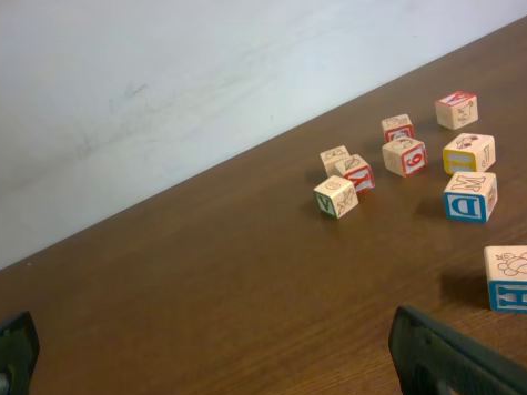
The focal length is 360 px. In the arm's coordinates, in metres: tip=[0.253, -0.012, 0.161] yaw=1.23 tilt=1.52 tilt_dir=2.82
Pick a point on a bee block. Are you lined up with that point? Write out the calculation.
Bee block: pixel (519, 281)
Going straight down, the gripper lands: below the picture
Gap right in the picture ≈ 0.140 m
Gap up in the picture ≈ 0.097 m
Picture right, in the arm's axes = (cos(yaw), sin(yaw)) = (cos(1.23), sin(1.23)) = (0.334, 0.942)
Picture up, in the arm's axes = (-sin(yaw), cos(yaw)) = (-0.942, 0.334)
Move = gap right × picture right + gap up × picture up = 0.140 × (0.334, 0.942) + 0.097 × (-0.942, 0.334) = (-0.045, 0.164) m
New position = tip + move = (0.253, -0.012) + (-0.045, 0.164) = (0.208, 0.152) m
Distance to move = √((-0.045)² + 0.164²) = 0.170 m
Lined up (within 0.02 m)? 0.170 ≥ 0.02, so no
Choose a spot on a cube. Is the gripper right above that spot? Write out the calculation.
Cube: pixel (473, 190)
Going straight down, the gripper lands: below the picture
Gap right in the picture ≈ 0.168 m
Gap up in the picture ≈ 0.192 m
Picture right, in the arm's axes = (cos(yaw), sin(yaw)) = (cos(1.23), sin(1.23)) = (0.334, 0.942)
Picture up, in the arm's axes = (-sin(yaw), cos(yaw)) = (-0.942, 0.334)
Move = gap right × picture right + gap up × picture up = 0.168 × (0.334, 0.942) + 0.192 × (-0.942, 0.334) = (-0.125, 0.222) m
New position = tip + move = (0.253, -0.012) + (-0.125, 0.222) = (0.128, 0.210) m
Distance to move = √((-0.125)² + 0.222²) = 0.255 m
Lined up (within 0.02 m)? 0.255 ≥ 0.02, so no
